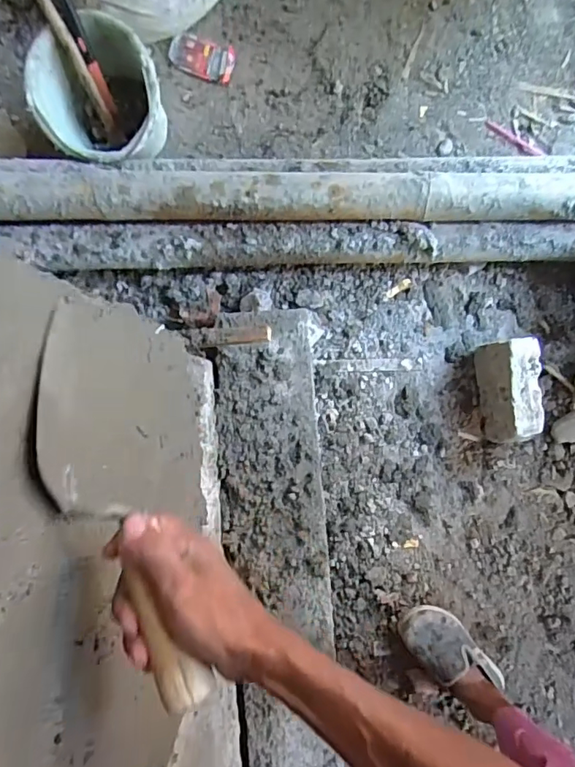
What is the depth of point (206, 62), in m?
1.053
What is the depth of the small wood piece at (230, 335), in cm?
73.9
